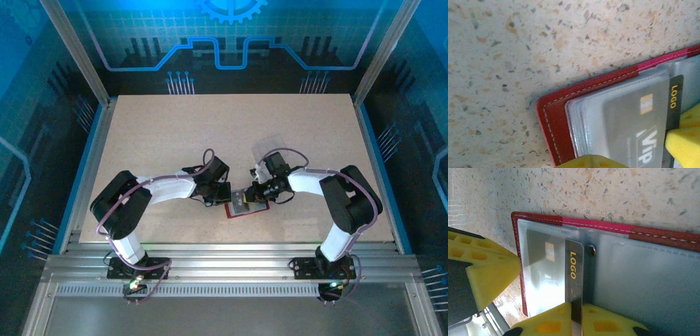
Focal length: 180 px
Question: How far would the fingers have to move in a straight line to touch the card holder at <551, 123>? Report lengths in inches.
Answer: Estimated at 1.3 in.

